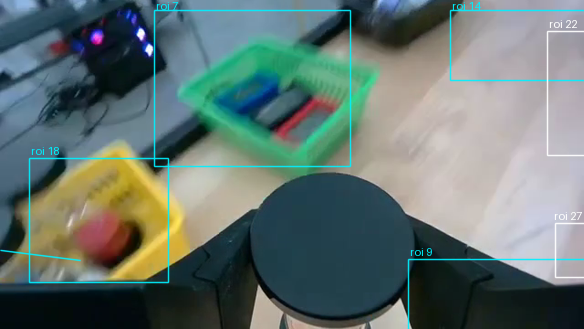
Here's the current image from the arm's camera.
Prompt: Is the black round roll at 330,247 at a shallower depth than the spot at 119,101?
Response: yep

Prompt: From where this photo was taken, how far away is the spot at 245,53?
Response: 30.8 centimetres

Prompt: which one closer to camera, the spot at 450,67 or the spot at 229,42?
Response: the spot at 450,67

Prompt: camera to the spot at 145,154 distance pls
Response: 28.5 centimetres

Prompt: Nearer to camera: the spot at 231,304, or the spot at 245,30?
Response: the spot at 231,304

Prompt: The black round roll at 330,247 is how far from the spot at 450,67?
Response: 32.7 centimetres

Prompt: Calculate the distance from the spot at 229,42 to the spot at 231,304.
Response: 245.7 centimetres

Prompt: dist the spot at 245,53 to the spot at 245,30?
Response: 228.7 centimetres

